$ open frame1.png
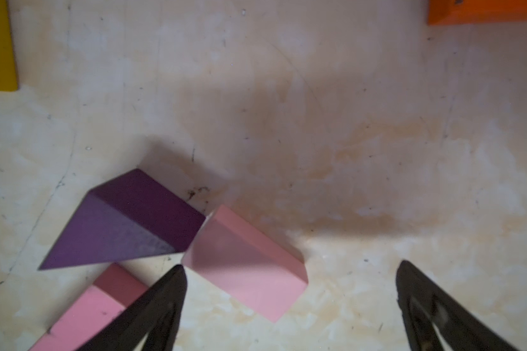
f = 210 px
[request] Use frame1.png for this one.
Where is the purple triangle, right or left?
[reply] left
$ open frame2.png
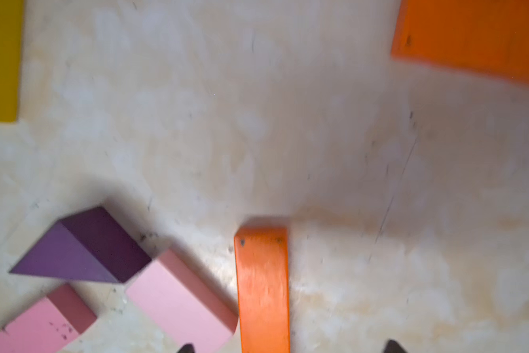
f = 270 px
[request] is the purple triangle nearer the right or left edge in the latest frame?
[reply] left
